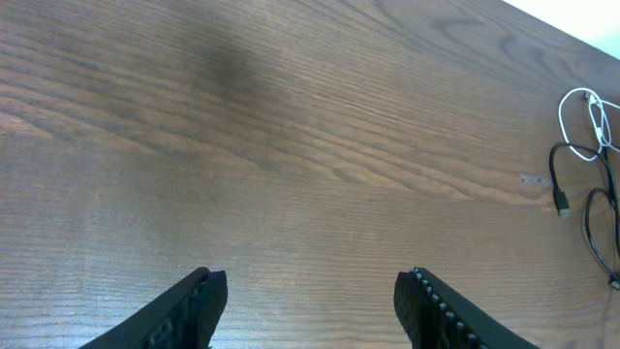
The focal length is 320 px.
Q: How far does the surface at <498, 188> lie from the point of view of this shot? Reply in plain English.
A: The depth of the surface at <498, 188> is 43.4 cm.
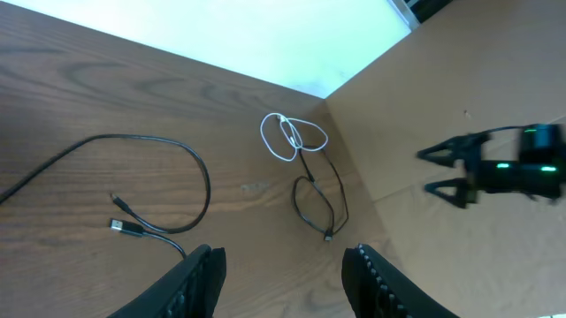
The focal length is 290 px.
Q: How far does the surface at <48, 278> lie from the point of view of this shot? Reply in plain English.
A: The depth of the surface at <48, 278> is 29.3 cm.
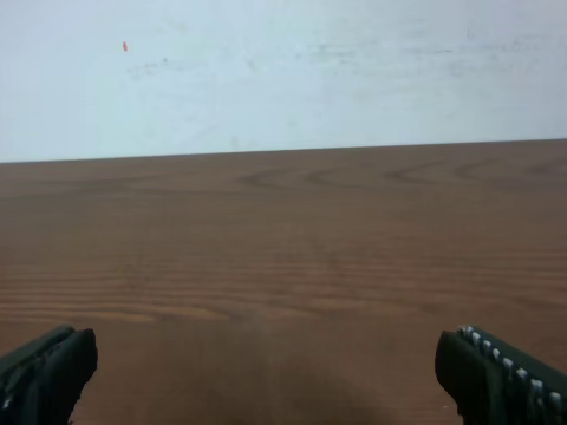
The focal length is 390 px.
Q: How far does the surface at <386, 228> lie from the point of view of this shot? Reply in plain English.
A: The depth of the surface at <386, 228> is 42.6 cm.
